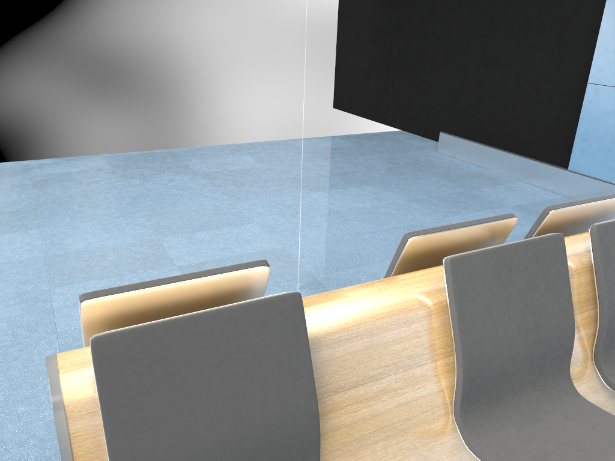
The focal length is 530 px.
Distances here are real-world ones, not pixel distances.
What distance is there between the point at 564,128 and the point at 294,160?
280cm

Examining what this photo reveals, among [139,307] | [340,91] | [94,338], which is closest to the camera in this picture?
[94,338]

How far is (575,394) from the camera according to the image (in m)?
1.77

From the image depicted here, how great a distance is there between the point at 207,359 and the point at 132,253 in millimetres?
2547

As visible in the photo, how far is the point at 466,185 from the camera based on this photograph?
5261 millimetres

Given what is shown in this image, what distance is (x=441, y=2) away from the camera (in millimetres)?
6620

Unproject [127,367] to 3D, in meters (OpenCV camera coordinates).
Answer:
(-0.38, 0.29, 1.13)

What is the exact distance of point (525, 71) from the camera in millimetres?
5683

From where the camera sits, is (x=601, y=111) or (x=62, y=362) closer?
(x=62, y=362)

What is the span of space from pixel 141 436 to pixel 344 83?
27.2 ft

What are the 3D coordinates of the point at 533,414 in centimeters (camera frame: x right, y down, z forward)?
(71, 58, 167)

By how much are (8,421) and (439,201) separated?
371 centimetres

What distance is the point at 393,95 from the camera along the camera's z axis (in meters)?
7.74

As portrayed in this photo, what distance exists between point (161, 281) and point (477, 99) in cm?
579

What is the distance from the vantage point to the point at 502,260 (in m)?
1.61

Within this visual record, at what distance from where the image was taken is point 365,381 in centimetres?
147

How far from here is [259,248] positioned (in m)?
3.71

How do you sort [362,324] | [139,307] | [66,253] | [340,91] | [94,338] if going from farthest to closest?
1. [340,91]
2. [66,253]
3. [362,324]
4. [139,307]
5. [94,338]

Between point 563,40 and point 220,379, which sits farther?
point 563,40

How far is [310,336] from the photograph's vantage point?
1397mm

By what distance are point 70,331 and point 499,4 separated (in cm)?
547

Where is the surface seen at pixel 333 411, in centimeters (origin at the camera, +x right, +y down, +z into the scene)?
(7, 48, 143)
